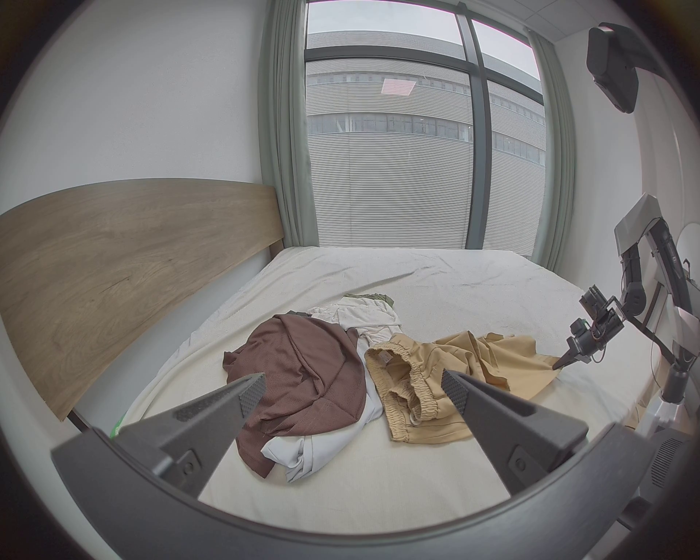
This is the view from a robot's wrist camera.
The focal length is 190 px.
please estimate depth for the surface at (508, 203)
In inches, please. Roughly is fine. 51
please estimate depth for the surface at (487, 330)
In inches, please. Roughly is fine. 19
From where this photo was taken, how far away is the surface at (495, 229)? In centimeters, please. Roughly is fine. 138
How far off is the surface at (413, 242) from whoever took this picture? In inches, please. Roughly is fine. 60
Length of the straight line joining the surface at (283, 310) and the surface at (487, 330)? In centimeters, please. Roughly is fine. 66
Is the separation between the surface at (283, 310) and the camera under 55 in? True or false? True
